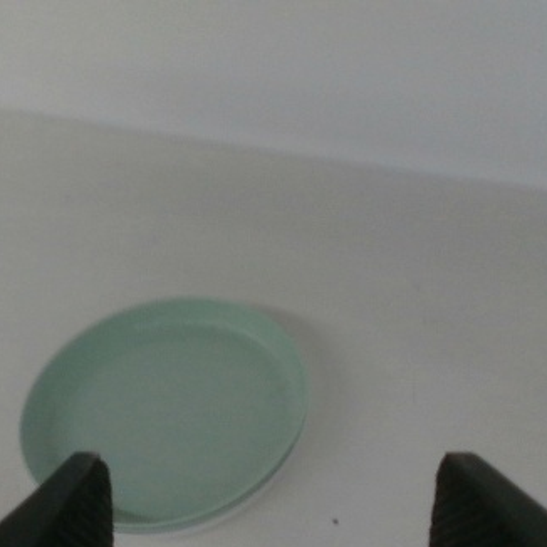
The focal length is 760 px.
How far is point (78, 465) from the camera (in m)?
0.108
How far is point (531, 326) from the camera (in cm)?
52.0
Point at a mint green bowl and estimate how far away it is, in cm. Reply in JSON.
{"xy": [170, 391], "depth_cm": 51.5}
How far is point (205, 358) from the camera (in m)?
0.529
